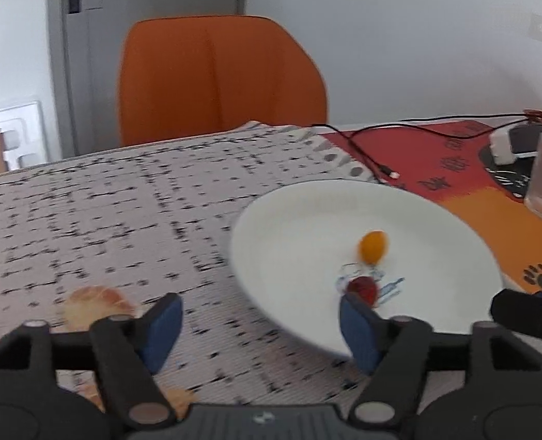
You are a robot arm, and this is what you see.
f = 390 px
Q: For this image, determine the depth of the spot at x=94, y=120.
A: about 1526 millimeters
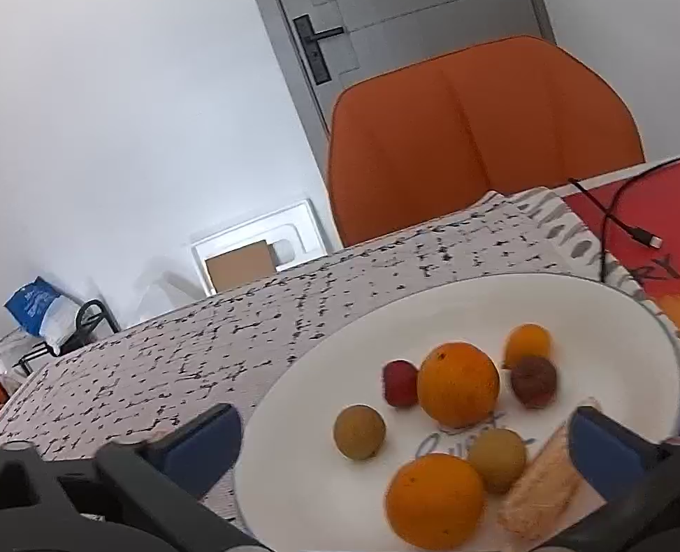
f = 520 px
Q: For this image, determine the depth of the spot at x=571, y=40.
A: about 1382 millimeters
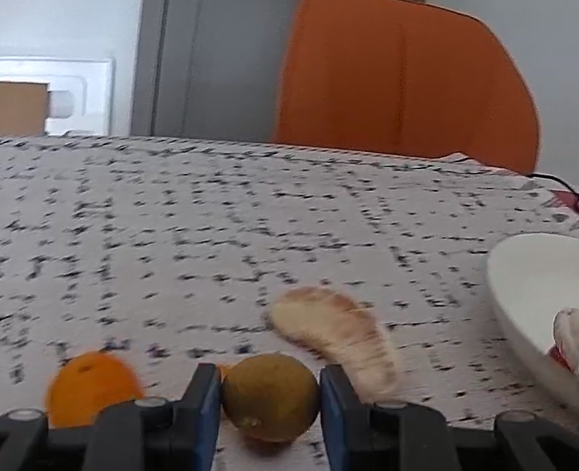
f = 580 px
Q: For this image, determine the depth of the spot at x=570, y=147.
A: about 1179 millimeters
